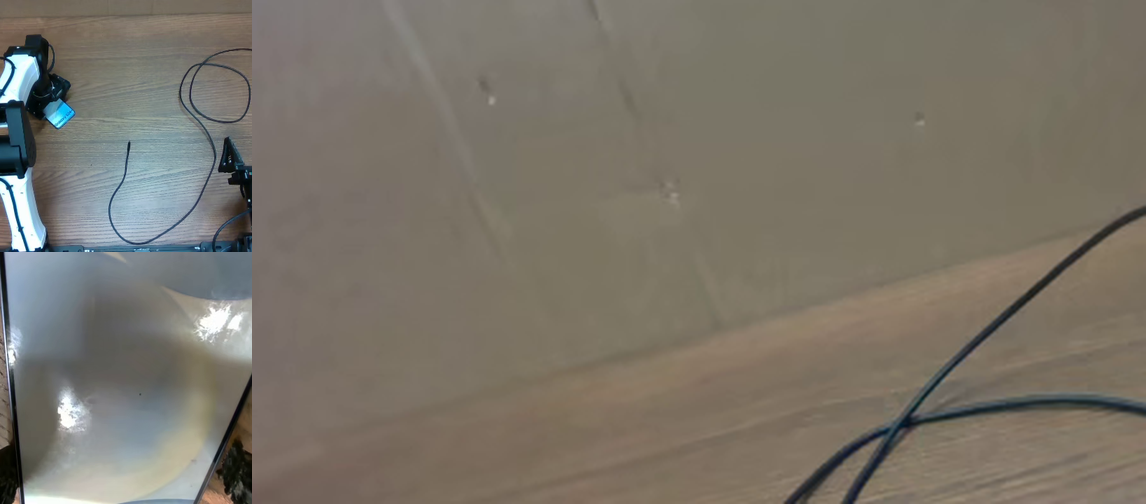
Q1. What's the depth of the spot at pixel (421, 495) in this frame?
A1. 23.8 in.

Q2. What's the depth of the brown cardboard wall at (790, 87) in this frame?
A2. 23.4 in.

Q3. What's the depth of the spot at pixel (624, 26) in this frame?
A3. 23.8 in.

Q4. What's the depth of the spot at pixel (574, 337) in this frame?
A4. 27.7 in.

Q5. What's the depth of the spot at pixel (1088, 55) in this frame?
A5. 21.2 in.

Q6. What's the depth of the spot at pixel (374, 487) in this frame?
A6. 25.6 in.

